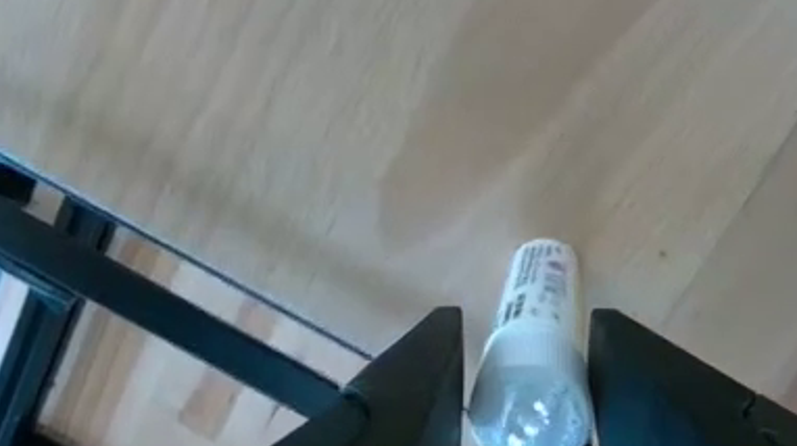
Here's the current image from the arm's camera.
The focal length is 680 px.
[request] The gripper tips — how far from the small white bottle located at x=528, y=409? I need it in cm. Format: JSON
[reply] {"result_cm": 2}
